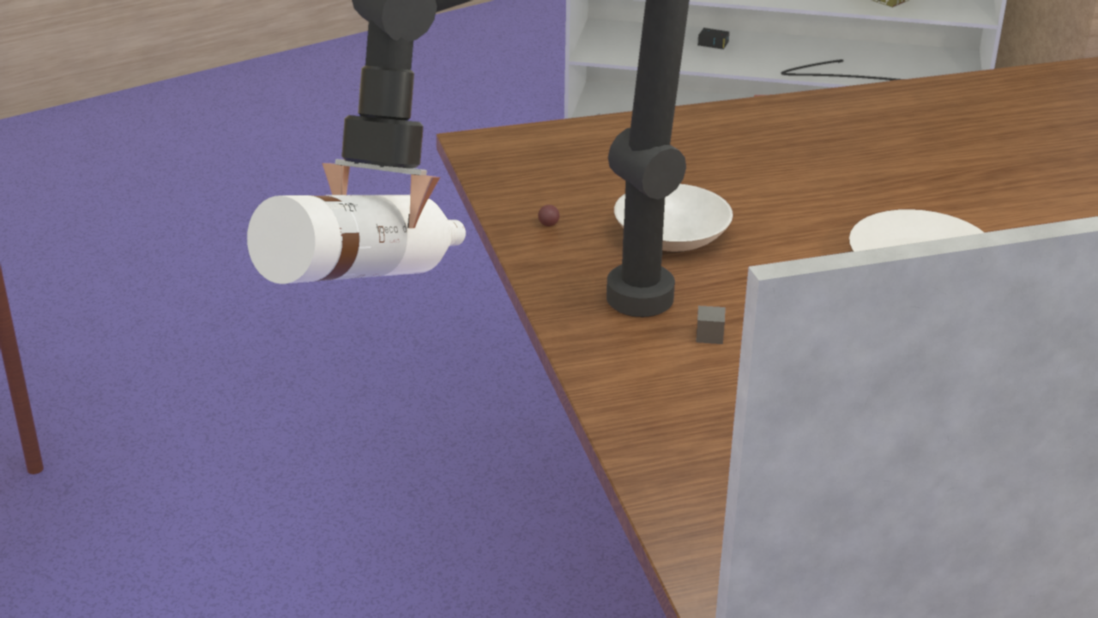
If you stretched a string from the ball near (548, 215) straight to the bottle near (346, 238), how long would it be?
about 0.58 meters

I need to know which of the point at (715, 396) and the ball near (548, 215) is farther from the camera.
the ball near (548, 215)

How much distance separates the camera from the cube near (710, 324)?
about 1.87 meters

Depth estimate for the bottle near (346, 238), please.
about 1.56 meters

distance camera the point at (696, 178)
about 2.24 meters

what depth is the point at (675, 196) at
about 2.15 meters

Tell me if the point at (299, 267) is farther away than the point at (865, 401).
yep

